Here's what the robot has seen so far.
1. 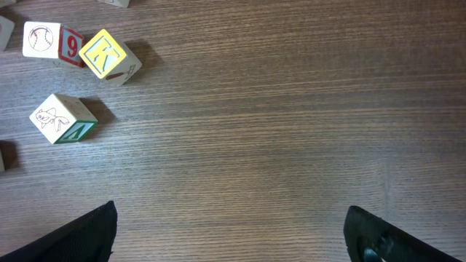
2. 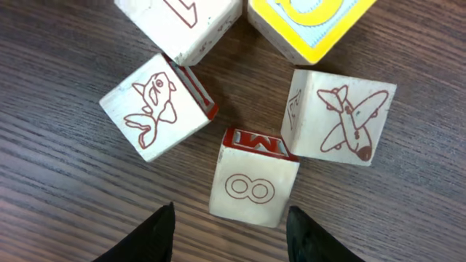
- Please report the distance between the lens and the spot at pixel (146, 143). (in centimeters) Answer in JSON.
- {"answer_cm": 8.8}
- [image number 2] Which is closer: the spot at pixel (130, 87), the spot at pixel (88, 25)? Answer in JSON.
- {"answer": "spot at pixel (130, 87)"}
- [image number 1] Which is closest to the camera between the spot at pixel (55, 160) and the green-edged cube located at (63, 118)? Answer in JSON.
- {"answer": "green-edged cube located at (63, 118)"}
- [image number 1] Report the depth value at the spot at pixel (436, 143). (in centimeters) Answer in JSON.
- {"answer_cm": 20.3}
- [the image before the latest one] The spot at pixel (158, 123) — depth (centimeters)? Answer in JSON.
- {"answer_cm": 21.6}
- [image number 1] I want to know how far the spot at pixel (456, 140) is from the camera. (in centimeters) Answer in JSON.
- {"answer_cm": 20.2}
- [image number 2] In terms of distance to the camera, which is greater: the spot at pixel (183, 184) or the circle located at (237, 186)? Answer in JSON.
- {"answer": "spot at pixel (183, 184)"}
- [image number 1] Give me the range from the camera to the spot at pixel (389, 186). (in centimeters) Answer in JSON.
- {"answer_cm": 20.5}
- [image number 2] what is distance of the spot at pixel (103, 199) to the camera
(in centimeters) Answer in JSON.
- {"answer_cm": 13.2}
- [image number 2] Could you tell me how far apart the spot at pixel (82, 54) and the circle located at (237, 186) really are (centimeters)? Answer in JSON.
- {"answer_cm": 9.5}
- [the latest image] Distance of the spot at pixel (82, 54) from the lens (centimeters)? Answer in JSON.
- {"answer_cm": 11.0}
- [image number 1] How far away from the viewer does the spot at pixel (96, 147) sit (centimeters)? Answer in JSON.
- {"answer_cm": 21.9}
